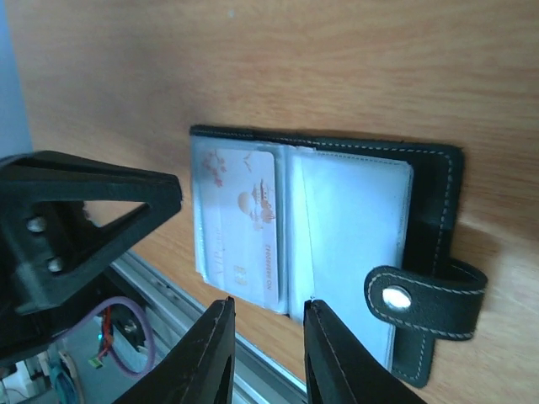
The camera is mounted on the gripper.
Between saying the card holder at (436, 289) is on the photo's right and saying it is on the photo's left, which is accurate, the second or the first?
the first
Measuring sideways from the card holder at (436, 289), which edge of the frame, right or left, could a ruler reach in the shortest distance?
right
